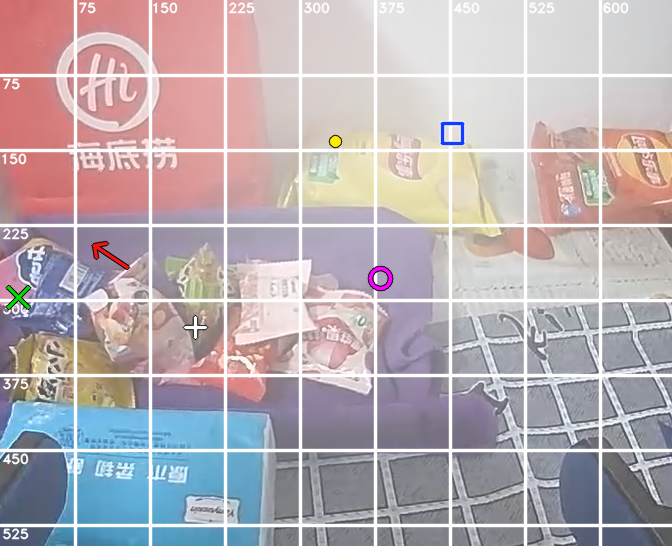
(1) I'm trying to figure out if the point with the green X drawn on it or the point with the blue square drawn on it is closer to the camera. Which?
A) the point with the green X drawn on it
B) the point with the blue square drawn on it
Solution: A
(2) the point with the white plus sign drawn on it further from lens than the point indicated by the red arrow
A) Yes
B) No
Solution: B
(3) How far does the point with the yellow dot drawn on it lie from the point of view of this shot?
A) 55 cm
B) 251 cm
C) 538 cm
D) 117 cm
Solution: A
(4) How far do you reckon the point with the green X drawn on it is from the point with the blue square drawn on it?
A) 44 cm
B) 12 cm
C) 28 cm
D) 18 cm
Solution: A
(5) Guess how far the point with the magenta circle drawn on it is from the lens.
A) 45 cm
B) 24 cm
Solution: A
